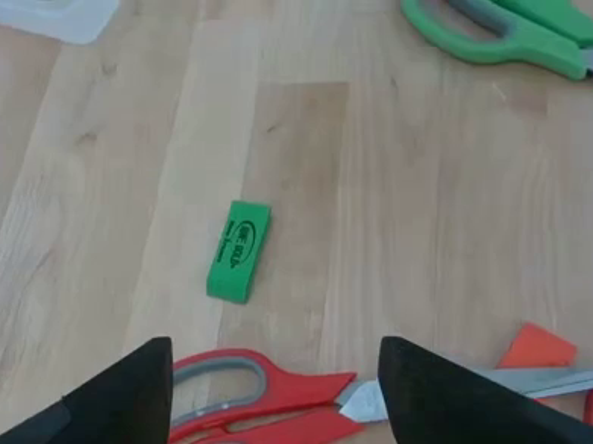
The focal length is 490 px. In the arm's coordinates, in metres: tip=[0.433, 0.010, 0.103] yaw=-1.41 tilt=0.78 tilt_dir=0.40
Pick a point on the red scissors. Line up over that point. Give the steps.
Red scissors: pixel (254, 432)
Going straight down, the gripper lands at: (315, 414)
Gap right in the image ≈ -0.025 m
Gap up in the image ≈ -0.006 m
Image right, in the arm's axes = (cos(yaw), sin(yaw)) = (cos(-1.41), sin(-1.41)) = (0.160, -0.987)
Image up, in the arm's axes = (-sin(yaw), cos(yaw)) = (0.987, 0.160)
Move = gap right · image right + gap up · image up = -0.025 · (0.160, -0.987) + (-0.006) · (0.987, 0.160) = (-0.010, 0.024) m
Goal = tip + move = (0.433, 0.010) + (-0.010, 0.024) = (0.423, 0.034) m
Distance to move = √((-0.010)² + 0.024²) = 0.026 m
Already lined up (within 0.02 m)? 0.026 ≥ 0.02, so no
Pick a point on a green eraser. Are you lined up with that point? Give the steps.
Green eraser: pixel (238, 250)
Going straight down, the gripper lands at: (315, 414)
Gap right in the image ≈ -0.031 m
Gap up in the image ≈ 0.076 m
Image right, in the arm's axes = (cos(yaw), sin(yaw)) = (cos(-1.41), sin(-1.41)) = (0.160, -0.987)
Image up, in the arm's axes = (-sin(yaw), cos(yaw)) = (0.987, 0.160)
Move = gap right · image right + gap up · image up = -0.031 · (0.160, -0.987) + 0.076 · (0.987, 0.160) = (0.070, 0.043) m
Goal = tip + move = (0.433, 0.010) + (0.070, 0.043) = (0.503, 0.053) m
Distance to move = √(0.070² + 0.043²) = 0.082 m
Lined up (within 0.02 m)? 0.082 ≥ 0.02, so no
